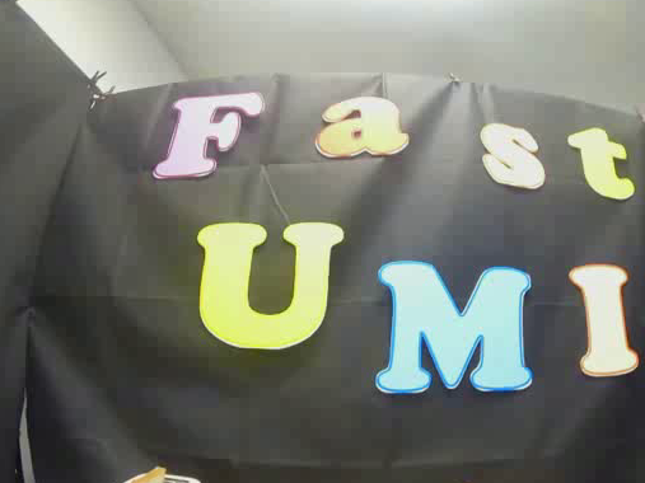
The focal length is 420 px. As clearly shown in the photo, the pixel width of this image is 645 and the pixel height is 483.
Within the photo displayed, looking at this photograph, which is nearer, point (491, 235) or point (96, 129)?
point (491, 235)

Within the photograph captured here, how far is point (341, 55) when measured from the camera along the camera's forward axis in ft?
6.92

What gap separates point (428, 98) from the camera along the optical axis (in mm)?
1145

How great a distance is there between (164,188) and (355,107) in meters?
0.57

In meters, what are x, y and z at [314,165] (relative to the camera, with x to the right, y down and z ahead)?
(-0.021, -0.218, 1.023)

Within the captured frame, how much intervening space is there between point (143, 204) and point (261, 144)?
0.34 m

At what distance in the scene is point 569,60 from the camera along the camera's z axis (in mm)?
1780

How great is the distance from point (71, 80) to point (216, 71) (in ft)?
4.47

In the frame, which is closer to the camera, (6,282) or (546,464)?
(546,464)

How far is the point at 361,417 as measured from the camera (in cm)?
74.9

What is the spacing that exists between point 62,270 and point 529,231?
1.16 m

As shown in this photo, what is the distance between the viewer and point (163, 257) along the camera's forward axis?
925 mm

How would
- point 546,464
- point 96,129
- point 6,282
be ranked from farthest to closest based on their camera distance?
point 96,129, point 6,282, point 546,464

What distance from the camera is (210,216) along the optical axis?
38.18 inches

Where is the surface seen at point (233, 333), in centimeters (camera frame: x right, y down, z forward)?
(-18.8, 21.4, 83.5)

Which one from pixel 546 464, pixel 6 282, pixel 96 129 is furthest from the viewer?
pixel 96 129

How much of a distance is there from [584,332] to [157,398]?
3.218ft

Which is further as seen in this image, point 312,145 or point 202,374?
point 312,145

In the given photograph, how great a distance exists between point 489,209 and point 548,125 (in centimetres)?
45.8

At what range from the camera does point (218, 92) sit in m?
1.18

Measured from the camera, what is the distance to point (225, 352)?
2.690ft

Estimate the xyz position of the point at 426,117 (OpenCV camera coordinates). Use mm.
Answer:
(278, -412, 1105)

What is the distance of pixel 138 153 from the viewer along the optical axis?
1070mm
